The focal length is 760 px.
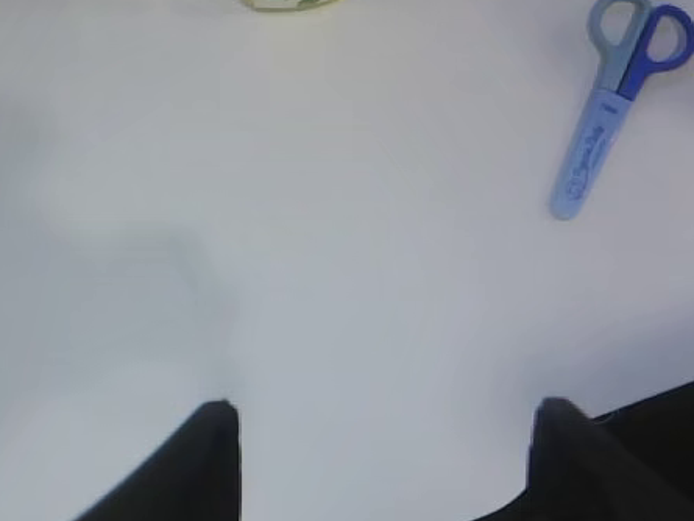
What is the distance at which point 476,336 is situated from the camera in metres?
0.378

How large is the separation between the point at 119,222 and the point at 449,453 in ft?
0.651

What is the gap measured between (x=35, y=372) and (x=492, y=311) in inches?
8.84

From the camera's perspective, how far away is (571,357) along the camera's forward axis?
376mm

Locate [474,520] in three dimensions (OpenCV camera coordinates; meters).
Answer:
(0.062, 0.126, 0.374)

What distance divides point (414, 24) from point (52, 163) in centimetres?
19.5

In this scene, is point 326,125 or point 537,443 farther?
point 326,125

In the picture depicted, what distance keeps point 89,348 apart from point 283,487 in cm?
11.6

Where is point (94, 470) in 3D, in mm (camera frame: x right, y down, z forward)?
(-121, 100, 375)

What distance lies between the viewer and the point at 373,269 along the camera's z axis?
38.1cm

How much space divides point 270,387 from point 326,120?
136 millimetres

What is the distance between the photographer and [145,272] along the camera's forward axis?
0.382 metres

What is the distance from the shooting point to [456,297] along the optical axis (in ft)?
1.245

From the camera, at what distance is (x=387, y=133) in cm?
38.7

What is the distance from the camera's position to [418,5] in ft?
1.288

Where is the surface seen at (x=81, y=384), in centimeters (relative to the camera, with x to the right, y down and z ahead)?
(-12.8, 6.0, 37.8)

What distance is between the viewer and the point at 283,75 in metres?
0.390

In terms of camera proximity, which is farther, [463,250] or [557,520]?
[463,250]

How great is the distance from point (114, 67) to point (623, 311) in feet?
0.926

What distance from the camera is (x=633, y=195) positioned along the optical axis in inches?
15.05
